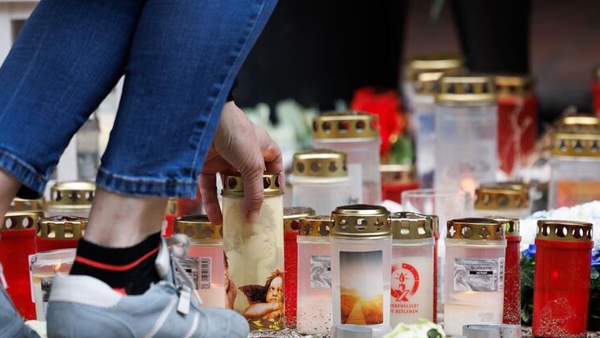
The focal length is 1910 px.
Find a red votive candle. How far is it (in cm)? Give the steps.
Location: (292, 260)
Opposite edges: (288, 327), (294, 207)
Apparent size = √((294 - 288)² + (327 - 207)²) = 120 px
Real size ≈ 16.3 cm
Depth = focal length · real size / apparent size = 1910 · 16.3 / 120 = 259.4 cm
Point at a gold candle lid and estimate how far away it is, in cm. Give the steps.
Location: (345, 125)
Opposite edges: (313, 126), (379, 125)
Apparent size = √((379 - 313)² + (126 - 125)²) = 66 px
Real size ≈ 10.1 cm
Depth = focal length · real size / apparent size = 1910 · 10.1 / 66 = 292.3 cm
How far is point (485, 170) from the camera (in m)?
3.123
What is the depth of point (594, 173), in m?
2.904
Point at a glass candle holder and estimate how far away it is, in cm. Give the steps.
Location: (256, 253)
Opposite edges: (240, 177), (263, 330)
Apparent size = √((263 - 240)² + (330 - 177)²) = 155 px
Real size ≈ 20.5 cm
Depth = focal length · real size / apparent size = 1910 · 20.5 / 155 = 252.6 cm
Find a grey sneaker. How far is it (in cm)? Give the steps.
Location: (131, 331)
Opposite edges: (48, 334), (248, 326)
Apparent size = √((248 - 48)² + (334 - 326)²) = 200 px
Real size ≈ 22.6 cm
Depth = focal length · real size / apparent size = 1910 · 22.6 / 200 = 215.8 cm
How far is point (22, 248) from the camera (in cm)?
260.1
